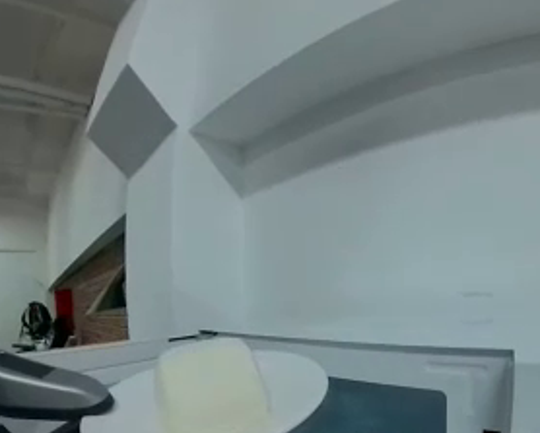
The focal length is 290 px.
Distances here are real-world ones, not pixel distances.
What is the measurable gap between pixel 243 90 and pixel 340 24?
247 mm

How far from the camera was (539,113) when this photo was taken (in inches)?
13.02

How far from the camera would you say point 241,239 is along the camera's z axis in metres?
0.819

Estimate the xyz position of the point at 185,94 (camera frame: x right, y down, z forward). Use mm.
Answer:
(-229, -321, 810)

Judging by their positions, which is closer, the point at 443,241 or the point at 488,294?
the point at 488,294

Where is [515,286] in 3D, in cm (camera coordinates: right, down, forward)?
(34.4, 8.5, 31.1)

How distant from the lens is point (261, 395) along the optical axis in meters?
0.143

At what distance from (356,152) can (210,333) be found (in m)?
0.430

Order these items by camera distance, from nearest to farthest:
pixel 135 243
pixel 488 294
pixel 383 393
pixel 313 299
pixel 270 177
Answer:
pixel 383 393 < pixel 488 294 < pixel 313 299 < pixel 270 177 < pixel 135 243

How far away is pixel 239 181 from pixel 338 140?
336 millimetres

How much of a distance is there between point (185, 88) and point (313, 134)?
1.256 feet

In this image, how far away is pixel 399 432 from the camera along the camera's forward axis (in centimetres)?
17.8

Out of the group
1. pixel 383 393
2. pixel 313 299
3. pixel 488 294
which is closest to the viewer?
pixel 383 393

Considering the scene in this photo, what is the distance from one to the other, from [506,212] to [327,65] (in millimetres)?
418

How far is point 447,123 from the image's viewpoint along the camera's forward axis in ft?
1.460

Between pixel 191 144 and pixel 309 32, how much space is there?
16.10 inches

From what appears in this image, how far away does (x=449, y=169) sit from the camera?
42.7 centimetres

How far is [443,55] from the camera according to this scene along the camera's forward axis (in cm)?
47.0

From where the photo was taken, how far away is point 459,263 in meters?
0.384

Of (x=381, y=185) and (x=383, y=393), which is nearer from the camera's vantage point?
(x=383, y=393)

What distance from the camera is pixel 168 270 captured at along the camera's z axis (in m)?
0.707

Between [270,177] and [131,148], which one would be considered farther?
[131,148]

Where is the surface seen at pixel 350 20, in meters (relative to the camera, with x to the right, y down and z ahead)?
(0.108, -0.324, 0.446)
